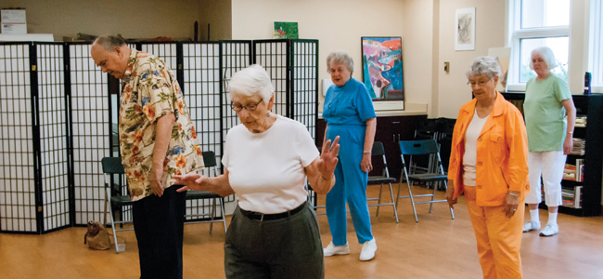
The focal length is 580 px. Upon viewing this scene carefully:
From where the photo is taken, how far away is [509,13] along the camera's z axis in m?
7.48

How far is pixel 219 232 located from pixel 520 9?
4782mm

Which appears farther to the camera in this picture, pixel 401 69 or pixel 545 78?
pixel 401 69

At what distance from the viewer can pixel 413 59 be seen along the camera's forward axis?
29.8 feet

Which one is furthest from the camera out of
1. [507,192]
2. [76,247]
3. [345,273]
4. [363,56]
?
[363,56]

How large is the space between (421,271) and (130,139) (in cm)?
254

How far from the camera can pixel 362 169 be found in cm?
475

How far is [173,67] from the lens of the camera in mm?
6074

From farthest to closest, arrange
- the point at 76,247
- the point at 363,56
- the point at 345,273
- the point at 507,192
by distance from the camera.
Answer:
the point at 363,56 > the point at 76,247 > the point at 345,273 > the point at 507,192

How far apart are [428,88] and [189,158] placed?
6.16 metres

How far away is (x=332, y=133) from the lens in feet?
15.7

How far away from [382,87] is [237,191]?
706 centimetres

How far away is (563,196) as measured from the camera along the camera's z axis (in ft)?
21.3

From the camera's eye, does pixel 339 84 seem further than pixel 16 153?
No

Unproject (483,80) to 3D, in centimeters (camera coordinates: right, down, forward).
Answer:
(101, -33, 320)

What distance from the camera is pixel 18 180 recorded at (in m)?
5.83

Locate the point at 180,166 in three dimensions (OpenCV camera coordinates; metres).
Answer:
(-0.67, 0.15, 3.18)

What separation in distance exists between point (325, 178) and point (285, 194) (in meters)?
0.17

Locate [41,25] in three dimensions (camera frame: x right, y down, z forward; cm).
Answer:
(-406, -177, 898)

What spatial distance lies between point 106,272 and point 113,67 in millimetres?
2112

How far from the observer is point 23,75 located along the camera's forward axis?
5.68 m

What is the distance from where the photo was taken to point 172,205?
317cm

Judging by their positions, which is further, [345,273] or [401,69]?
[401,69]
